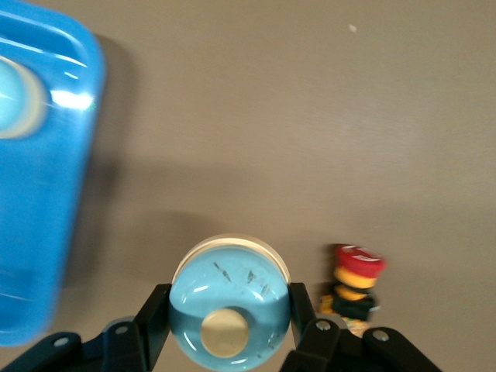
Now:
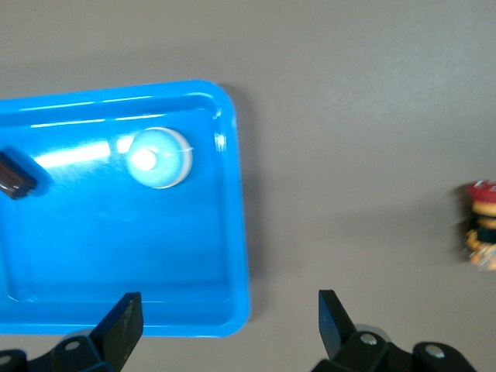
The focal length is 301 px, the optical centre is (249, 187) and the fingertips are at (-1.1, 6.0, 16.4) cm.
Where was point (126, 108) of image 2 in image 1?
out of view
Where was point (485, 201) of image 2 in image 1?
[347, 267]
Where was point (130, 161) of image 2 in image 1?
out of view
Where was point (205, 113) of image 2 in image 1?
[70, 63]
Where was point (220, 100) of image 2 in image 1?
[90, 53]
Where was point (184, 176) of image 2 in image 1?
[23, 132]
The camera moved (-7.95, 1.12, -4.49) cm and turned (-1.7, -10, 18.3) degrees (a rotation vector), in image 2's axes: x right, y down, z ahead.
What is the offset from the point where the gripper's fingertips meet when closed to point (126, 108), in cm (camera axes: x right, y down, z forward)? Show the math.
Match in image 1: out of view, so can't triangulate
Depth ≈ 30.6 cm
Right of the camera = (x − centre x) × depth / focal length = (126 − 249) × 30.6 / 301 = -12.5 cm
Down from the camera = (y − centre y) × depth / focal length = (108 − 187) × 30.6 / 301 = -8.0 cm
From the fingertips = (right, down, depth) − fingertips = (-12.5, -8.0, 30.6) − (-1.1, 6.0, 16.4) = (-11.4, -14.0, 14.2) cm
Would closing now pinch that exact spot? no
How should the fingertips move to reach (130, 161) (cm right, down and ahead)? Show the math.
Match in image 1: out of view, so can't triangulate
Depth ≈ 28.6 cm
Right of the camera = (x − centre x) × depth / focal length = (130 − 249) × 28.6 / 301 = -11.3 cm
Down from the camera = (y − centre y) × depth / focal length = (161 − 187) × 28.6 / 301 = -2.5 cm
From the fingertips = (right, down, depth) − fingertips = (-11.3, -2.5, 28.6) − (-1.1, 6.0, 16.4) = (-10.2, -8.5, 12.2) cm
Would closing now pinch that exact spot? no
